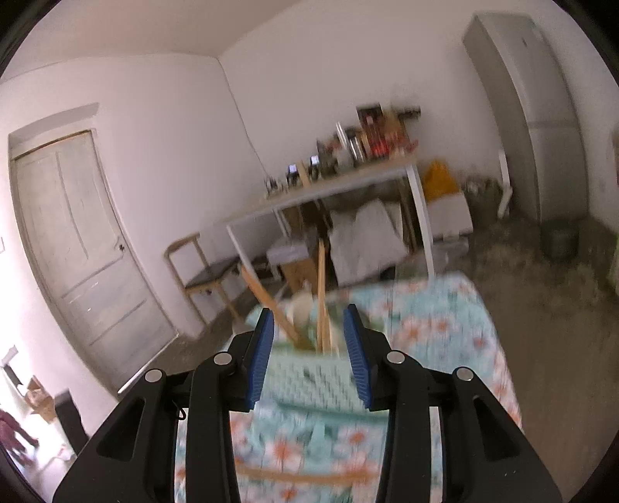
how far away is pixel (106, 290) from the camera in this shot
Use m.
Approximately 1.285 m.
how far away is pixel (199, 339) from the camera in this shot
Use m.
That's 1.610 m.
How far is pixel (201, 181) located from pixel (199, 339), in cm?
About 135.8 cm.
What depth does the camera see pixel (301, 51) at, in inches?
Somewhere near 69.6 in.
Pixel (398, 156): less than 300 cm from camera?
yes
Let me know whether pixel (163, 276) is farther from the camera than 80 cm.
yes
